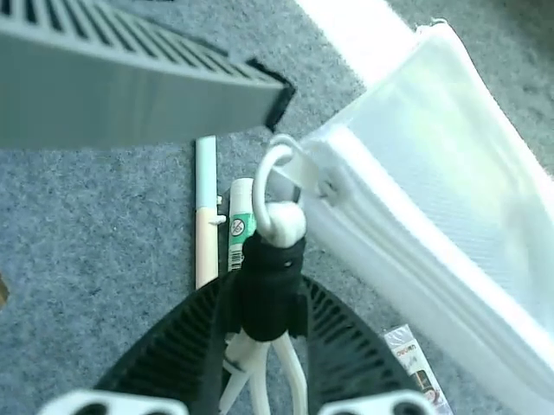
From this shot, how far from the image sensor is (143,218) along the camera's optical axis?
8.73 inches

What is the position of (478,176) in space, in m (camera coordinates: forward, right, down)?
(0.266, 0.130, -0.021)

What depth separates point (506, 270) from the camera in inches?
9.69

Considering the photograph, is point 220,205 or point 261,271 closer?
point 261,271

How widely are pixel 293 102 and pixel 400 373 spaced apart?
0.211m

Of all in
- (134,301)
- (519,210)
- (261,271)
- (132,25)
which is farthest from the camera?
(519,210)

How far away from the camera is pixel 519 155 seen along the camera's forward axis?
27.8cm

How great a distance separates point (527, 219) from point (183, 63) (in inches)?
10.48

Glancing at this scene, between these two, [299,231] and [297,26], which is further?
[297,26]

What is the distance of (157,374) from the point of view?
3.21 inches

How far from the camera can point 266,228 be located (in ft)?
0.345

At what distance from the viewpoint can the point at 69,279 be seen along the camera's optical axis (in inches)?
8.08

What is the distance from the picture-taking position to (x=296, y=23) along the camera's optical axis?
0.947ft

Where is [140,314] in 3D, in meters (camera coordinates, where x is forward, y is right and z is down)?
(0.204, -0.076, 0.055)

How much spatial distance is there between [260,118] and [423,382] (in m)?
0.174

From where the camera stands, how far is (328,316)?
0.339 ft

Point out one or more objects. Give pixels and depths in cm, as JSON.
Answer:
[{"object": "pale pen", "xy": [206, 220], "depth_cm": 21.6}]

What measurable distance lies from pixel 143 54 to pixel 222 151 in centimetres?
18.2
